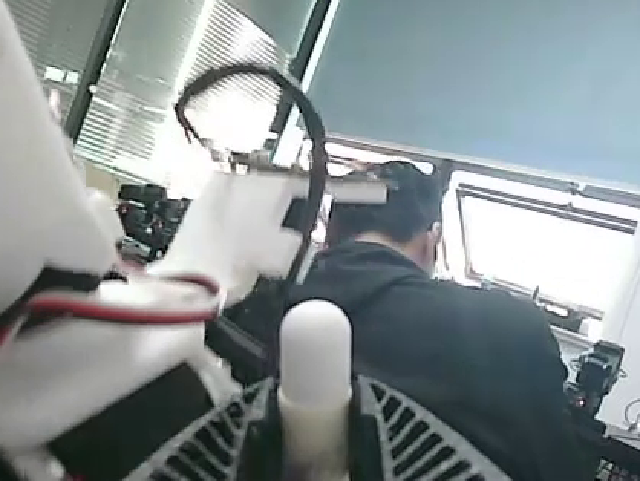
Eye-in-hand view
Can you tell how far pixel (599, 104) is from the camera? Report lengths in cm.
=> 212.3 cm
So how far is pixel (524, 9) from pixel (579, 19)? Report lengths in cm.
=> 21.2 cm
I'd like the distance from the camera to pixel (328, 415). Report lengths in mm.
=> 121 mm
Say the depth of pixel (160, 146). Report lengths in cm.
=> 285.8 cm
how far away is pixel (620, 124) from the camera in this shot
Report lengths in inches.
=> 81.3 in
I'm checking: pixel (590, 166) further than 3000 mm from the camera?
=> nope
